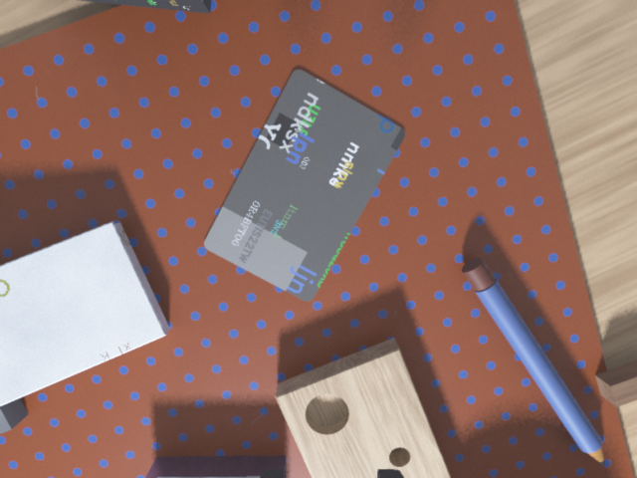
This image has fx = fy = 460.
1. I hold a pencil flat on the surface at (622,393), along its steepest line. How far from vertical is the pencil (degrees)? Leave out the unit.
90
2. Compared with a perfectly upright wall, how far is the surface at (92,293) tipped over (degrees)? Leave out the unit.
81
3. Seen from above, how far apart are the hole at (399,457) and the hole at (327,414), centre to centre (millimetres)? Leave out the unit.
39
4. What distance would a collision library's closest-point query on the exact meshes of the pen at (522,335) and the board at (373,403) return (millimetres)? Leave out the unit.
41
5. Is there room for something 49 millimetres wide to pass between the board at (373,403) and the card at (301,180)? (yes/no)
No
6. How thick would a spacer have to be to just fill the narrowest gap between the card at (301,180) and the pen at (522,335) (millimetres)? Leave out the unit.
50
